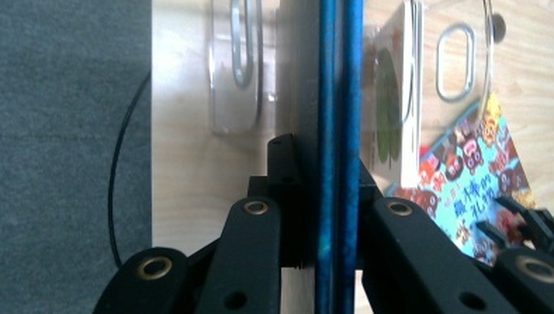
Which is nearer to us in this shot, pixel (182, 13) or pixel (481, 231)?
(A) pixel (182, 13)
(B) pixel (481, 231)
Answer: A
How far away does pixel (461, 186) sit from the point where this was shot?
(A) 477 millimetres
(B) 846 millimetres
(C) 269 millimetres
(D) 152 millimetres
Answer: A
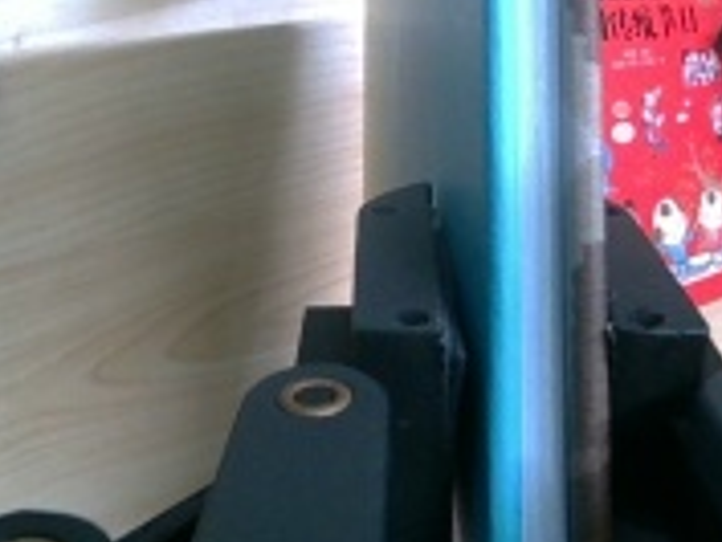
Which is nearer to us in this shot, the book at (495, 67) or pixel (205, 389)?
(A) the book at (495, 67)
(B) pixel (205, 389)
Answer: A
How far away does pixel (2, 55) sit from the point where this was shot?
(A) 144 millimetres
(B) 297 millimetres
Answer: B
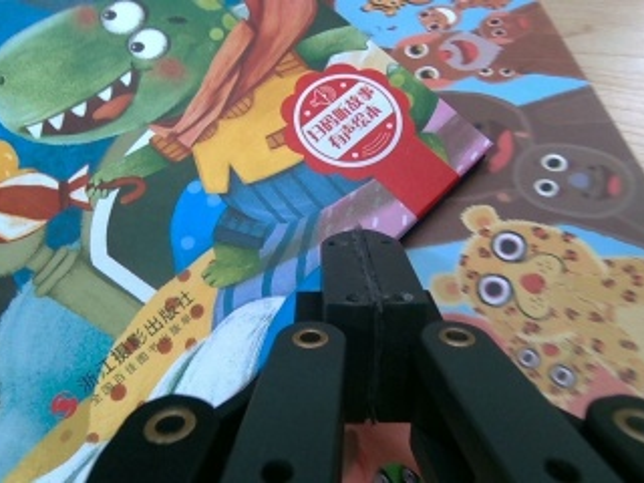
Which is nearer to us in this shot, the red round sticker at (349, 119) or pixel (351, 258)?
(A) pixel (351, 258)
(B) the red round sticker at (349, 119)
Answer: A
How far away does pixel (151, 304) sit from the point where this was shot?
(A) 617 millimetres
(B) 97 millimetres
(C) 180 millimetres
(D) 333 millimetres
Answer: B
